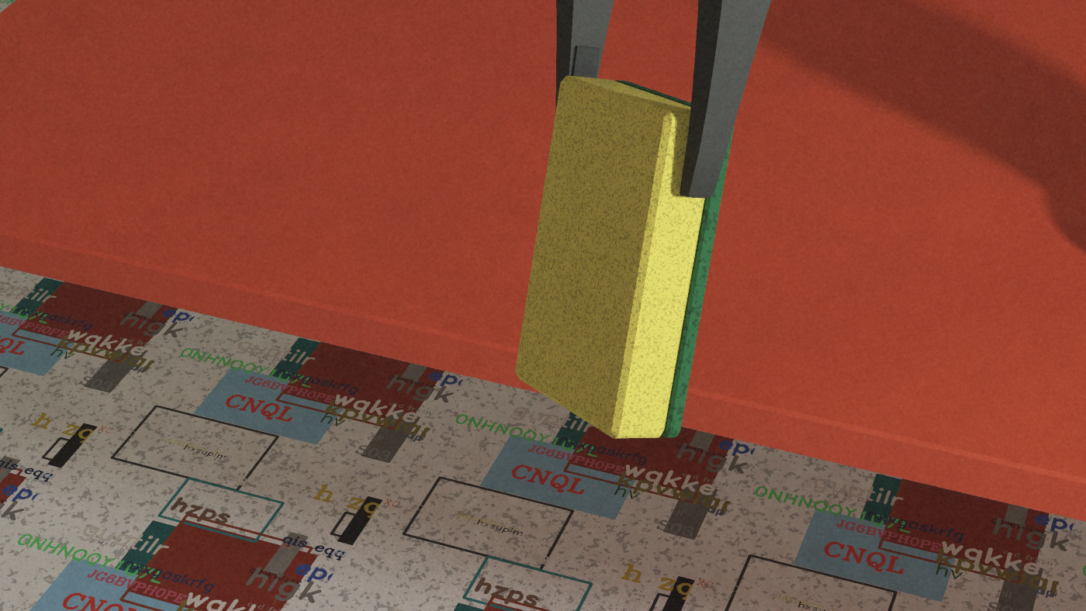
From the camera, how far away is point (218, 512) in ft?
6.690

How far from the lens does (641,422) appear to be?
69.2 centimetres

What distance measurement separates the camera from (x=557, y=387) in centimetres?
72.1

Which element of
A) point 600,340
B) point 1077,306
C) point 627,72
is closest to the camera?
point 600,340

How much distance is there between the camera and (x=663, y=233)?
2.217 ft

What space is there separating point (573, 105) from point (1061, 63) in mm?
724

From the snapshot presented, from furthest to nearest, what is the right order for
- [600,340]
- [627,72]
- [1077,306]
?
1. [627,72]
2. [1077,306]
3. [600,340]

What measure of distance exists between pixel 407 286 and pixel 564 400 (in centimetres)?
43.2

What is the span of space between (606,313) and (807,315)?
44.2 centimetres

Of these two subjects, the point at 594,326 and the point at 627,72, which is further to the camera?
the point at 627,72

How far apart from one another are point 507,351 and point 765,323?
0.466 ft

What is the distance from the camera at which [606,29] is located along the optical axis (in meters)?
0.737

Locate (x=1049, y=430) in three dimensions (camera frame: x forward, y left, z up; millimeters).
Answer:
(1037, -258, -64)

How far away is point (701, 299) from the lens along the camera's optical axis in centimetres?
69.0

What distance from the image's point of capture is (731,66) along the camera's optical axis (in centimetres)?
65.7

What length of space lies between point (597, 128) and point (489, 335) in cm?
41.0

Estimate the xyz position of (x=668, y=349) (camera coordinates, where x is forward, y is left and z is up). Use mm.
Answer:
(689, -42, -15)

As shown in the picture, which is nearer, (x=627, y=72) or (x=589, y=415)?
(x=589, y=415)

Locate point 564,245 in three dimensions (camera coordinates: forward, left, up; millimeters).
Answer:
(719, -8, 21)

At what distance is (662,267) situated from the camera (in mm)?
679

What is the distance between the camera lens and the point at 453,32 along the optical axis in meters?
1.383

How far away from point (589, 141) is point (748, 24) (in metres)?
0.079

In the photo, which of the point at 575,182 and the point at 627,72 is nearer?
the point at 575,182
